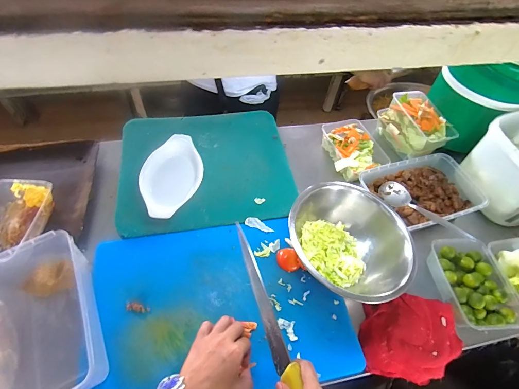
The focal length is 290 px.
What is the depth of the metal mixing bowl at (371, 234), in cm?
53.3
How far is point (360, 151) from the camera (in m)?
0.723
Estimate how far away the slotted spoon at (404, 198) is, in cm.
62.2
